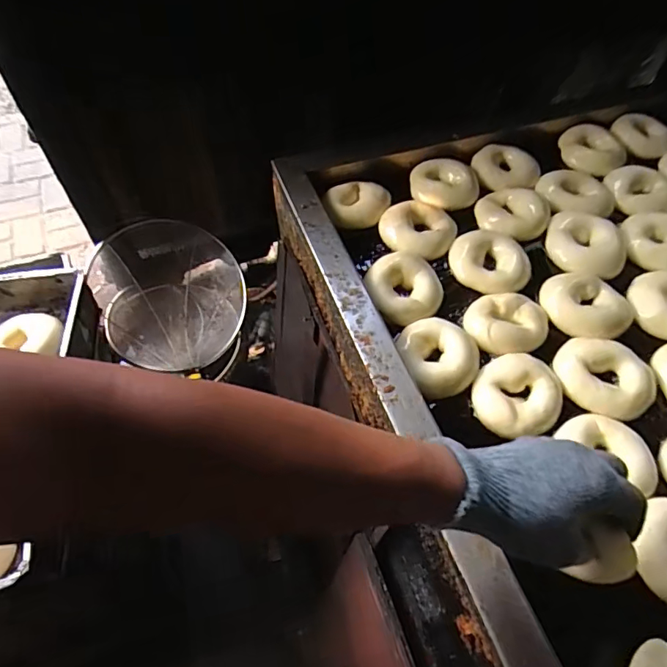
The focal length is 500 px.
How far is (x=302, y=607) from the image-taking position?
3.450 feet

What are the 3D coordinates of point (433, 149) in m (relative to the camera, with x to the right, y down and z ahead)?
(0.152, -0.280, 0.759)

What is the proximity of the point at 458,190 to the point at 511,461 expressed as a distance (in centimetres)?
49.0

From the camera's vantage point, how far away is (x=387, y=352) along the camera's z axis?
0.53 metres

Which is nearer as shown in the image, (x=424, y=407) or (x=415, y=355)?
(x=424, y=407)

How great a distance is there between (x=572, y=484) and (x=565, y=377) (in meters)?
0.27

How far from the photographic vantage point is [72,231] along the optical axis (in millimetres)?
2015

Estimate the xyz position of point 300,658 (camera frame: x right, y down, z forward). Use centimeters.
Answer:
(-6.6, 65.4, 100.3)

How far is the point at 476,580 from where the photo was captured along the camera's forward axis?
0.41m

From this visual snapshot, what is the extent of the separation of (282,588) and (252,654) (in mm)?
134

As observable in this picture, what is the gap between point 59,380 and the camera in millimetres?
218

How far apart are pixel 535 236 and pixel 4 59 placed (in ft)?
2.68

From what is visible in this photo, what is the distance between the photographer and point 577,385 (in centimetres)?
55.7

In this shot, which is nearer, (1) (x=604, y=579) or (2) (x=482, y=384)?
(1) (x=604, y=579)

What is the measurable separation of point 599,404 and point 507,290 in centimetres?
17.3

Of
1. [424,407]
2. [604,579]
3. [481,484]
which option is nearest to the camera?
[481,484]

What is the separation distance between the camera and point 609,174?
2.537 ft

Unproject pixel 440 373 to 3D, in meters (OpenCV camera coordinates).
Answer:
(0.119, 0.045, 0.557)

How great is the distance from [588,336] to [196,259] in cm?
94.5

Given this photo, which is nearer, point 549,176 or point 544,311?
point 544,311

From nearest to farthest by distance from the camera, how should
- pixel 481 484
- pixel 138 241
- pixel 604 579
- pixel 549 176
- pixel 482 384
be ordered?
pixel 481 484, pixel 604 579, pixel 482 384, pixel 549 176, pixel 138 241

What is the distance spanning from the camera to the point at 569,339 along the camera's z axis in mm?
596

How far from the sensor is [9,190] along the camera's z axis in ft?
7.25
